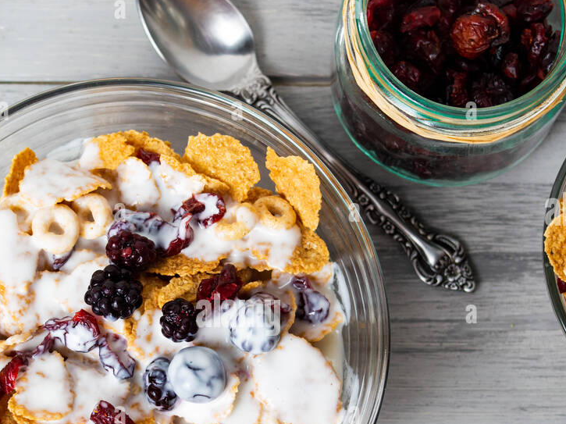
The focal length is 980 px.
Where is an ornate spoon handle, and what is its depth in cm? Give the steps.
Position in the image: (375, 199)
Edge pixels: (247, 81), (472, 290)
Span in the image = √((472 - 247)² + (290 - 81)²) = 307 px
True span ≈ 9.4 cm
Distance from the camera = focal length × true span / span in the image = 980 × 9.4 / 307 = 30.0 cm
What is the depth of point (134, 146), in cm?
26.9
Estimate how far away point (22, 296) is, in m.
0.26
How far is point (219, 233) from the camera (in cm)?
25.8
